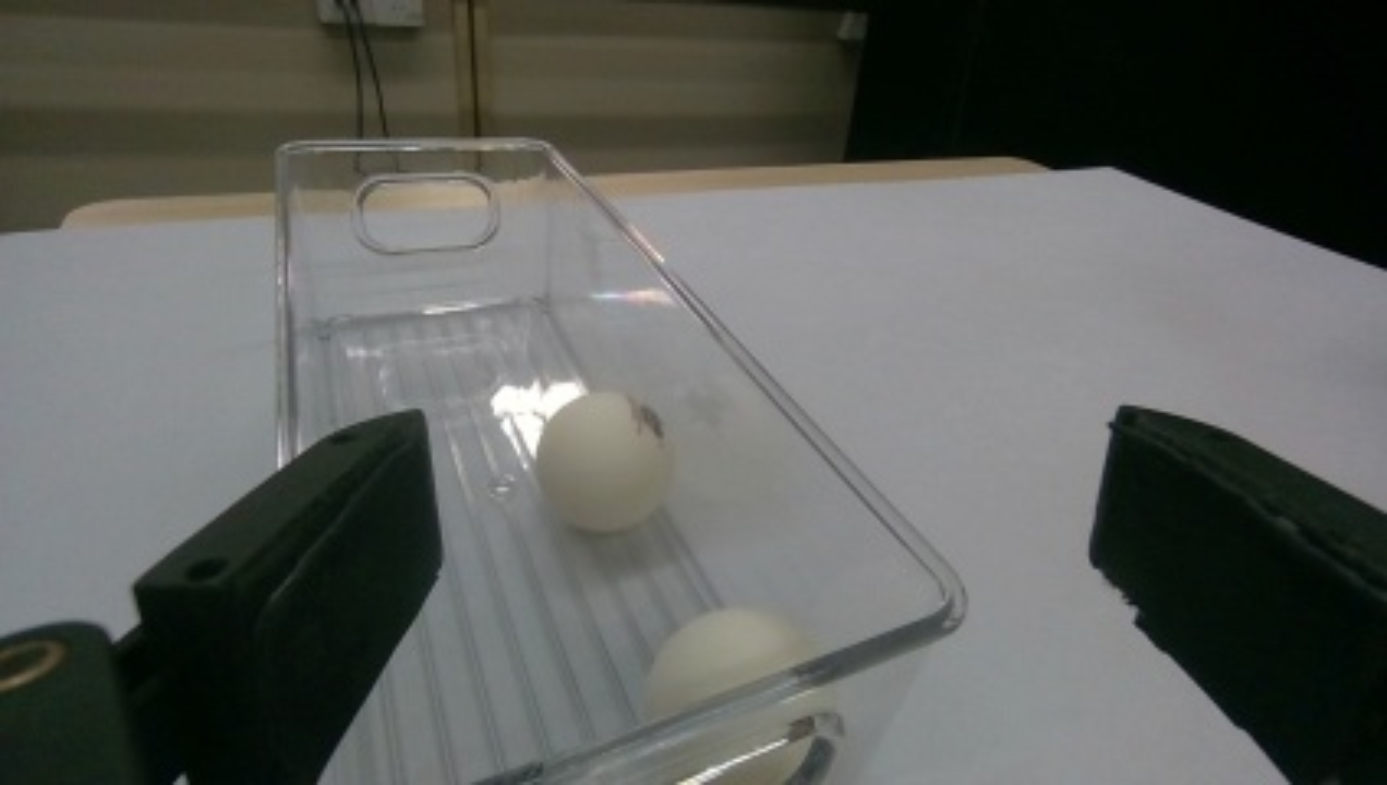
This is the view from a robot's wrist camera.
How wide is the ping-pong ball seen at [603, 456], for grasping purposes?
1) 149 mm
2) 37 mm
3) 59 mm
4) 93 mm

2) 37 mm

